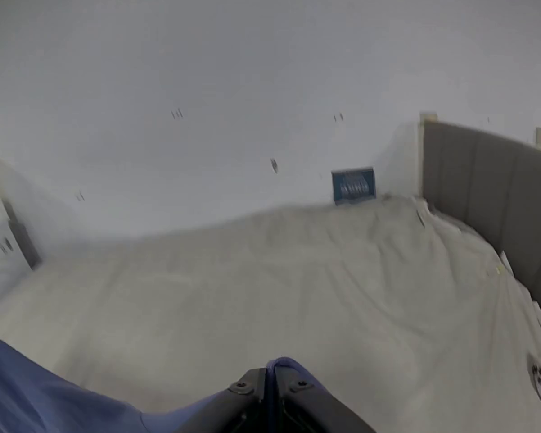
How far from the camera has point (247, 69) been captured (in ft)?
2.752

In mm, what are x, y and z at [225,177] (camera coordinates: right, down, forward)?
(-175, -153, 984)

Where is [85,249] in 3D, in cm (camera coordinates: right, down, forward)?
(-96.6, 13.3, 110.5)

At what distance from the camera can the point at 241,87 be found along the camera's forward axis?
33.97 inches

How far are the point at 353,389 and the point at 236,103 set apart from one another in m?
0.917

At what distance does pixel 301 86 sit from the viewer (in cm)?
85.5

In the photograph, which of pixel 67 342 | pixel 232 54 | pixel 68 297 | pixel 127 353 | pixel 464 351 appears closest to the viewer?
pixel 464 351

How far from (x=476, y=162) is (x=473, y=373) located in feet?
1.483

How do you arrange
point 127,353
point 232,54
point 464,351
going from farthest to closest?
point 232,54
point 127,353
point 464,351

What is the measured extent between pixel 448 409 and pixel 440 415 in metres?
0.014

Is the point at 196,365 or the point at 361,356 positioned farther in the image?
the point at 196,365

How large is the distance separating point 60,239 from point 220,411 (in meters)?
1.558

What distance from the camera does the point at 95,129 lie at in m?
0.917

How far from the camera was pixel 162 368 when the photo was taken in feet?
1.163

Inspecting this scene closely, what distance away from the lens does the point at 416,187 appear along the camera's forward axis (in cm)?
81.4

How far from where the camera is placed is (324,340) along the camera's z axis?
0.355m

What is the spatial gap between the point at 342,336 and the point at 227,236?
0.540 metres

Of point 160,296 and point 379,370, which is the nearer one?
point 379,370

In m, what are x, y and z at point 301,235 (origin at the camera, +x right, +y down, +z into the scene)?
(0.084, 0.052, 0.694)

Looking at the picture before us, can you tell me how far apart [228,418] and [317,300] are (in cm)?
40.4

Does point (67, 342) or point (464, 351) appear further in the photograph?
point (67, 342)

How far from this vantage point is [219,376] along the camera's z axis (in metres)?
0.330

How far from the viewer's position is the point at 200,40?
79.6cm
